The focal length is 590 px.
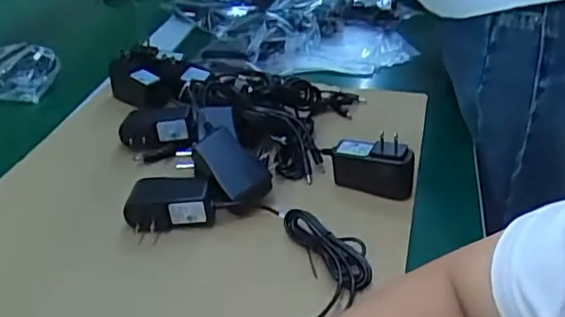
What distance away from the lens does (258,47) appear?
0.753 meters

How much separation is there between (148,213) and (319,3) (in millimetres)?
492

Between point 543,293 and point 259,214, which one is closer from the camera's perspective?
point 543,293

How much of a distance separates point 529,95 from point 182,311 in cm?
41.3

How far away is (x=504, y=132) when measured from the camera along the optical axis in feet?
1.947

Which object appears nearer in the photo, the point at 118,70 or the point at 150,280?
the point at 150,280

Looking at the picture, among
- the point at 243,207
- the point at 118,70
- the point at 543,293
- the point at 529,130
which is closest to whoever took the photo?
the point at 543,293

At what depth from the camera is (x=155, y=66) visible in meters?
0.687

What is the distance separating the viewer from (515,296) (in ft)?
0.958

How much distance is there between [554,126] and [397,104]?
0.606ft

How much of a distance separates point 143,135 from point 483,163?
35.7 centimetres

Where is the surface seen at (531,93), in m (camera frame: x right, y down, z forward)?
(0.237, -0.062, 0.558)

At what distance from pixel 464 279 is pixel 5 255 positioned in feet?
1.470

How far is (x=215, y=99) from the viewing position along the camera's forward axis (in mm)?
575

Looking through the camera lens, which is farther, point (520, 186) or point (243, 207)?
point (520, 186)

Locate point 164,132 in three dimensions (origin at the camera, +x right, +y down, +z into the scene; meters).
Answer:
(-0.120, -0.026, 0.602)

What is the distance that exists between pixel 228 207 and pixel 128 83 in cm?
24.8

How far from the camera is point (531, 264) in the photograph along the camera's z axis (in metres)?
0.286

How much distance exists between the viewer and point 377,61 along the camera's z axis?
800 millimetres

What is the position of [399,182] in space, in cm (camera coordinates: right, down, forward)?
(10.5, 2.2, 52.8)

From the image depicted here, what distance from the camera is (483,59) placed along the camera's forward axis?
580 millimetres

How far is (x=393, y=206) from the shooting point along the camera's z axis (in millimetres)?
537

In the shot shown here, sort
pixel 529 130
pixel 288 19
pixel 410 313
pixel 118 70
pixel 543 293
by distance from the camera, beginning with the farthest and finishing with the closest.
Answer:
pixel 288 19 → pixel 118 70 → pixel 529 130 → pixel 410 313 → pixel 543 293
